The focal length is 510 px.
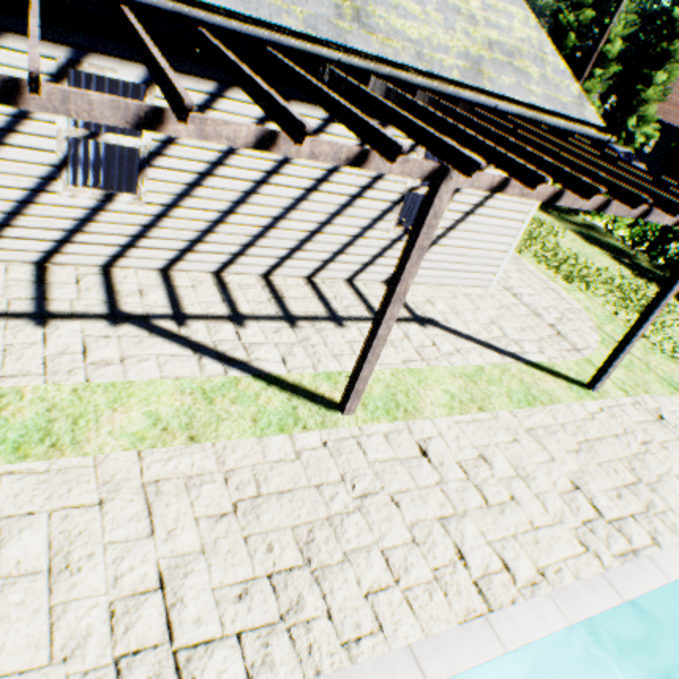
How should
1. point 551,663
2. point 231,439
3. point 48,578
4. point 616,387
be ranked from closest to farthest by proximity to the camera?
point 48,578 → point 231,439 → point 551,663 → point 616,387

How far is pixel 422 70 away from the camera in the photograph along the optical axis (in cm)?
697

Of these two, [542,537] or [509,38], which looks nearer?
[542,537]

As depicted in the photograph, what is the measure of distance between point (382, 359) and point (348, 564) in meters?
3.40

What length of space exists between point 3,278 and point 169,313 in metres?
2.01

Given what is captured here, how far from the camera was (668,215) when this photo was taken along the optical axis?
19.7 feet

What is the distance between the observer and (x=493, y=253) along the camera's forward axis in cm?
1022

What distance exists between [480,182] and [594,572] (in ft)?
13.6

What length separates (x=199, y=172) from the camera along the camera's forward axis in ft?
22.4

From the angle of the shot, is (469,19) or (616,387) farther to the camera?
(616,387)

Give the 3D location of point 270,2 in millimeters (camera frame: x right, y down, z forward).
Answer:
(-799, -3879, 5926)

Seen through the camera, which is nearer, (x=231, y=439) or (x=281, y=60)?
(x=231, y=439)

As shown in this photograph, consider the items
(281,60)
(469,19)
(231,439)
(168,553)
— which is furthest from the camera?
(469,19)

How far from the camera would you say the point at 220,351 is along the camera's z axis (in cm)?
635

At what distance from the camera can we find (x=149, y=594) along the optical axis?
12.2 ft

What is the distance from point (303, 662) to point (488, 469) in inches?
129

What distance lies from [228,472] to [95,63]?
470 centimetres

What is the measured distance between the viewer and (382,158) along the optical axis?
4.20 metres

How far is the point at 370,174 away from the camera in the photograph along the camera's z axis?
7933mm

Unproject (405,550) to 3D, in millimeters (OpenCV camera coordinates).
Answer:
(621, 2015, 4777)

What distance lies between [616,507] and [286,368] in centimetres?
444

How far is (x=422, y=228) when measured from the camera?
4773 millimetres

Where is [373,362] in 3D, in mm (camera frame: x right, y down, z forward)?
(377, 265, 5690)
